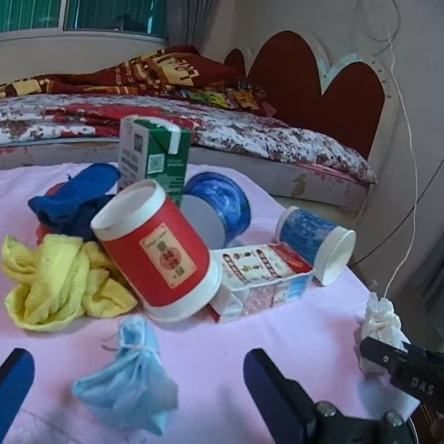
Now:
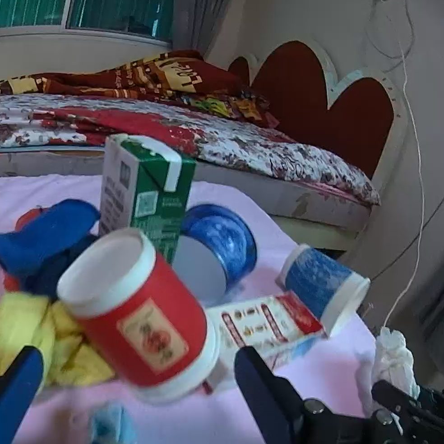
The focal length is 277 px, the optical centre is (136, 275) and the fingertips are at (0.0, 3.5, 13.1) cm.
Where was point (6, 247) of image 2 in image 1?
[45, 202]
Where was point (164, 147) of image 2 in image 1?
[166, 123]
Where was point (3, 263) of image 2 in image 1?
[44, 213]
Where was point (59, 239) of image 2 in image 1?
[91, 191]
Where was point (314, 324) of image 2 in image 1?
[305, 266]
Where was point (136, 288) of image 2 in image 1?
[152, 214]
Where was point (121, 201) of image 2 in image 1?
[136, 163]
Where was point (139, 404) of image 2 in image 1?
[158, 328]
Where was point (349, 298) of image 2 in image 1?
[336, 246]
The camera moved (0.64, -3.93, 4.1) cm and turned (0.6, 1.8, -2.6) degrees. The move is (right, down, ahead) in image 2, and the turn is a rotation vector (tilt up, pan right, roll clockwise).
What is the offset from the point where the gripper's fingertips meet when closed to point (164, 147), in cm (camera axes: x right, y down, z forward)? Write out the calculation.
In image 1: (166, 123)
Lens distortion: too large to triangulate
Depth by eye ≈ 14.6 cm
Right of the camera ≈ 1.6 cm
Down from the camera ≈ -7.3 cm
Offset = (right, down, depth) − fingertips = (1.6, -7.3, 14.6) − (0.0, 3.5, 13.1) = (1.6, -10.8, 1.5) cm
Is that point where the fingertips would close? no
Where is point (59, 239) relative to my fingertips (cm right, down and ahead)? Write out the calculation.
In image 1: (91, 191)
Lens distortion: too large to triangulate
Depth by eye ≈ 14.6 cm
Right of the camera = (x − centre x) × depth ÷ focal length = (59 − 136) × 14.6 ÷ 277 = -4.1 cm
Down from the camera = (y − centre y) × depth ÷ focal length = (239 − 275) × 14.6 ÷ 277 = -1.9 cm
Offset = (right, down, depth) − fingertips = (-4.1, -1.9, 14.6) − (0.0, 3.5, 13.1) = (-4.1, -5.4, 1.5) cm
Is that point where the fingertips would close? no
